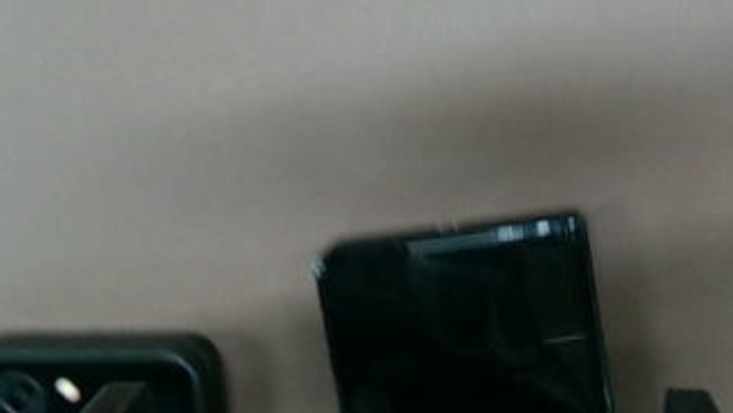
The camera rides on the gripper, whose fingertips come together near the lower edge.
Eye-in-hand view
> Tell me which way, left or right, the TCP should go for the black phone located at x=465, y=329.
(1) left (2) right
2
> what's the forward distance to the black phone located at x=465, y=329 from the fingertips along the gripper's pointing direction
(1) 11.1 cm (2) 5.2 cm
2
